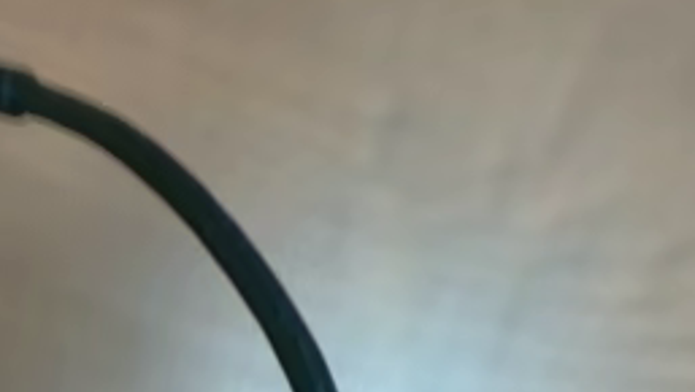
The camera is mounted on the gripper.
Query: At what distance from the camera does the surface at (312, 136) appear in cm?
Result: Approx. 22.9 centimetres
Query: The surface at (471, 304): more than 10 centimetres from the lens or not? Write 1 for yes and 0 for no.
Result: 1
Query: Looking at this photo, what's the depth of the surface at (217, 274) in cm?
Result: Approx. 21.3 centimetres
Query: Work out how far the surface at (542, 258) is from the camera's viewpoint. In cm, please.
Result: Approx. 23.7 centimetres
